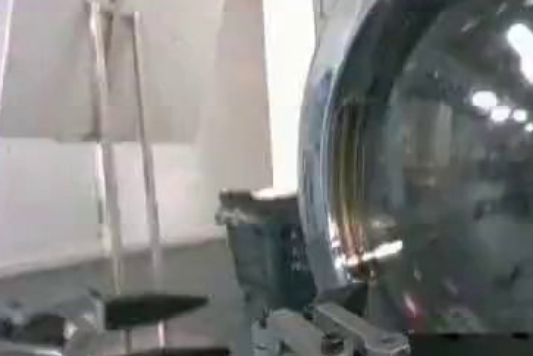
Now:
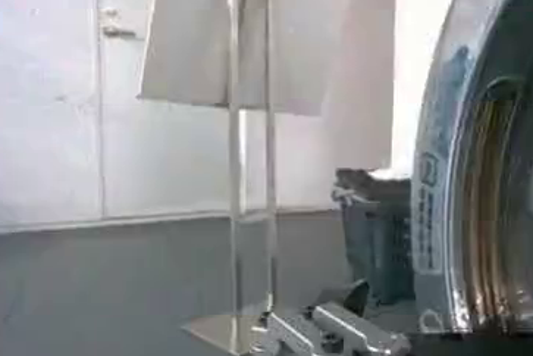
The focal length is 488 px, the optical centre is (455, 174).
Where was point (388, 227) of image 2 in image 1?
[277, 242]
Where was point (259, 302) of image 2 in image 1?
[148, 334]
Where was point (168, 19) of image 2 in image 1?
[25, 56]
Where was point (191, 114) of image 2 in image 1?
[39, 153]
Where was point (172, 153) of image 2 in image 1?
[18, 198]
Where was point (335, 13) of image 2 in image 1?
[205, 44]
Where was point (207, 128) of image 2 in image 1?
[61, 167]
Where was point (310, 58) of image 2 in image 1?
[183, 87]
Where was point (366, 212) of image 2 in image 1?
[253, 231]
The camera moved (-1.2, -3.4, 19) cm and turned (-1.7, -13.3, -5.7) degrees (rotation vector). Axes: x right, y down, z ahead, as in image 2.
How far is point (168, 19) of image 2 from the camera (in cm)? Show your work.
Same point in image 1: (25, 56)
Lens distortion: too large to triangulate
Depth by eye ~ 121.4 cm
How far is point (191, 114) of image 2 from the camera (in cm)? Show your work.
Same point in image 1: (39, 153)
Lens distortion: too large to triangulate
Depth by eye ~ 289.1 cm
